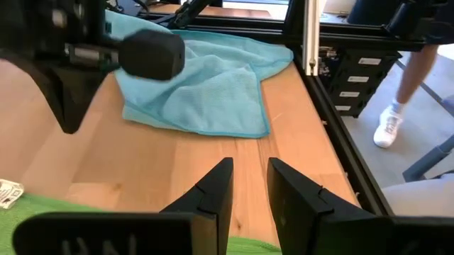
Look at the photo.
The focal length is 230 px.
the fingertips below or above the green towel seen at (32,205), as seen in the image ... above
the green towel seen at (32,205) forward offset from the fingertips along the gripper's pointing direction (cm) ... 7.1
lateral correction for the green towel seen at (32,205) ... left
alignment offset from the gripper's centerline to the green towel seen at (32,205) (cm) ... left: 18.6 / down: 7.7
